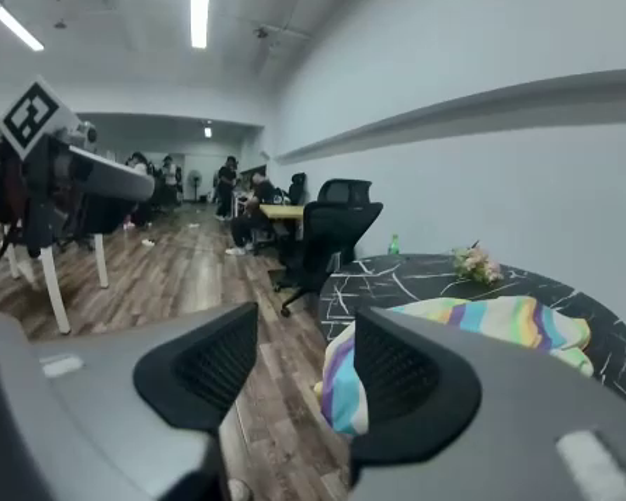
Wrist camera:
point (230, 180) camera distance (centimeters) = 450
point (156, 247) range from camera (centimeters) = 263
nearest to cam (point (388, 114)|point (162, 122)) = point (388, 114)
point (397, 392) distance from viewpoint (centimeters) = 8
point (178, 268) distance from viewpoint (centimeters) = 214
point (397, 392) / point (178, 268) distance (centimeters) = 256
